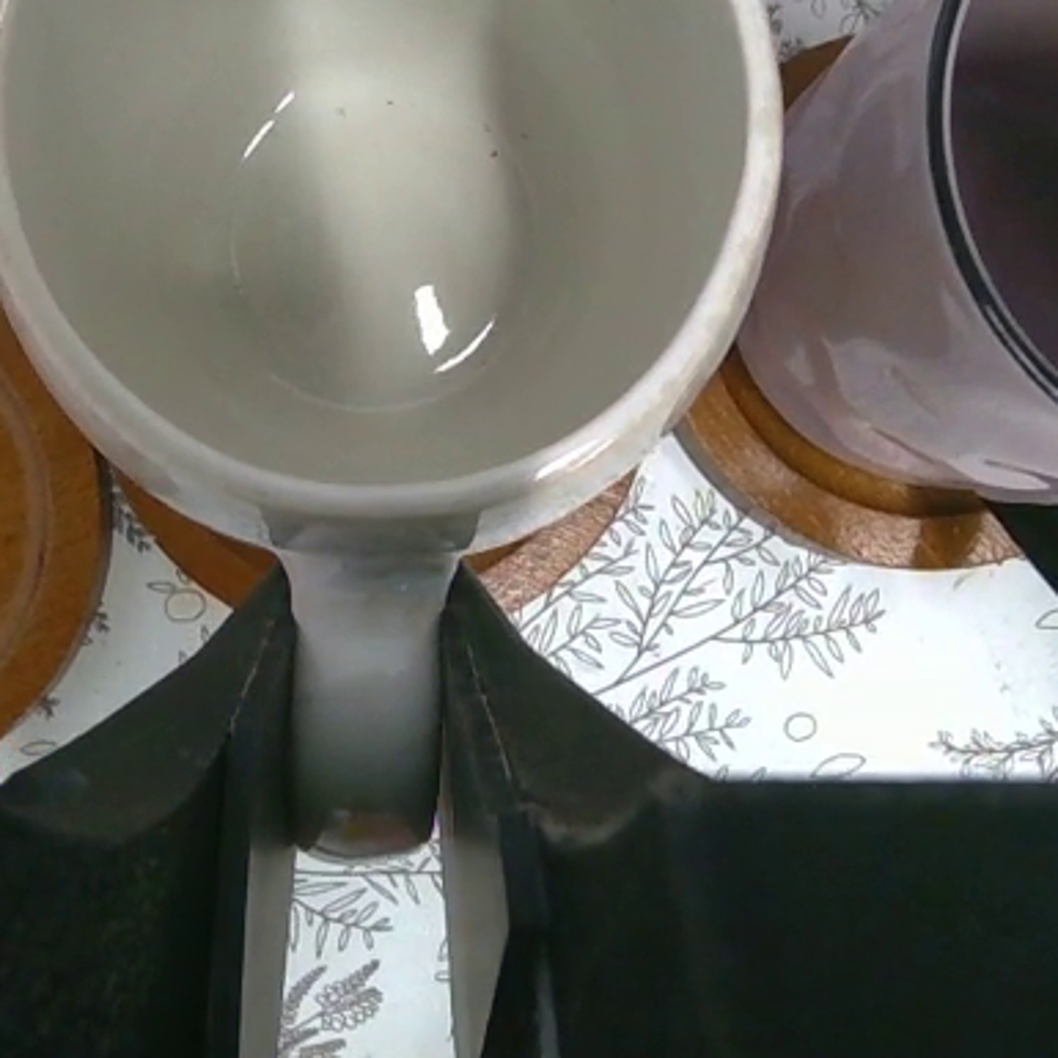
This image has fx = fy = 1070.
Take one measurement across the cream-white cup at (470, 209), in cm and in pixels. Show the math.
Physical span ≈ 7.6 cm
Opposite edges: (81, 427), (769, 42)
Span in pixels = √((769 − 81)² + (427 − 42)²) = 788 px
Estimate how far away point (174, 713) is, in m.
0.092
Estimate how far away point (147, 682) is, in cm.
21.3
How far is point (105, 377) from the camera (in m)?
0.102
